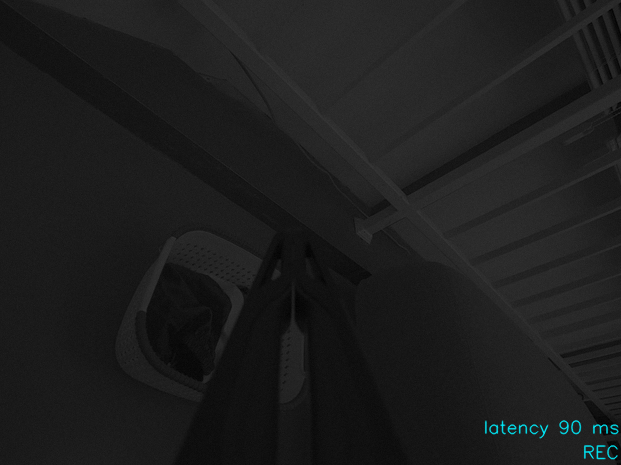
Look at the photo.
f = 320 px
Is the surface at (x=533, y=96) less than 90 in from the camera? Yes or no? Yes.
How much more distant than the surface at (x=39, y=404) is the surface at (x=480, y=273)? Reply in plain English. Just about 34.0 in.
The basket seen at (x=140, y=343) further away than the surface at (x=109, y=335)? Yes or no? No.
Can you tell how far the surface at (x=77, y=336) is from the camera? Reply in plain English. That's 15.7 in.
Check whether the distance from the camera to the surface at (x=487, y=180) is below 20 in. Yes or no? No.
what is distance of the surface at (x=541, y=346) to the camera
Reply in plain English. I'd estimate 56.8 in.
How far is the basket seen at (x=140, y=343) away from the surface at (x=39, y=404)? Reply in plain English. It's about 6.1 in.
